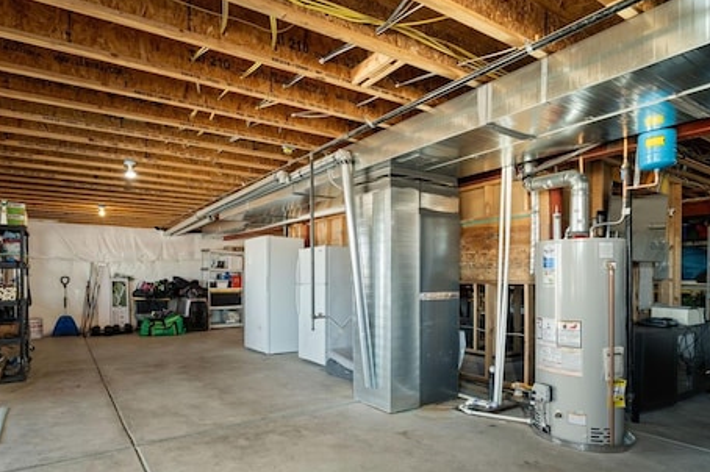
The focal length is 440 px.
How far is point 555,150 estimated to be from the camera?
12.1ft

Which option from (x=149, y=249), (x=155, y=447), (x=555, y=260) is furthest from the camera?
(x=149, y=249)

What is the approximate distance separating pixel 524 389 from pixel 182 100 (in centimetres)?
369

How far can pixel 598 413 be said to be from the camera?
3.18m

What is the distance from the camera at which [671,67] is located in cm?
233

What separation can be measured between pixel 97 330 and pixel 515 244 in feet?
25.8

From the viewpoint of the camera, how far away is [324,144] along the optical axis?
13.6 ft

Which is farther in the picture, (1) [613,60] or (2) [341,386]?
(2) [341,386]

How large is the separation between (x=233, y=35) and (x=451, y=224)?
271 cm

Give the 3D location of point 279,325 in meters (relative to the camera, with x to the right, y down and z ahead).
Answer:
(-1.18, 1.38, 6.60)

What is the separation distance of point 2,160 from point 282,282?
385 cm

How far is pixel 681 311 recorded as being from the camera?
4615 mm

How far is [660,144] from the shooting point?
3.01 metres

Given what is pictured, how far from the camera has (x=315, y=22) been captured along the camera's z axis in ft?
7.18

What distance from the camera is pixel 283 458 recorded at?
2.76m

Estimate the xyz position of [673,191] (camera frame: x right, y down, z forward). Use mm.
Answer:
(3424, -465, 5403)

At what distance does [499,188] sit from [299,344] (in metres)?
3.45

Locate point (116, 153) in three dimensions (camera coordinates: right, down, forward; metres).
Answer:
(-2.41, -0.82, 4.24)

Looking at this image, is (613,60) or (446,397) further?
(446,397)

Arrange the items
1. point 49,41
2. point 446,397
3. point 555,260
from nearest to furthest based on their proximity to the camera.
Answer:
1. point 49,41
2. point 555,260
3. point 446,397

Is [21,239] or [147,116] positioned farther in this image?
[21,239]

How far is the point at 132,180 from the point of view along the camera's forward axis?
5325 millimetres

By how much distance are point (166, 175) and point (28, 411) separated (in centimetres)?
289
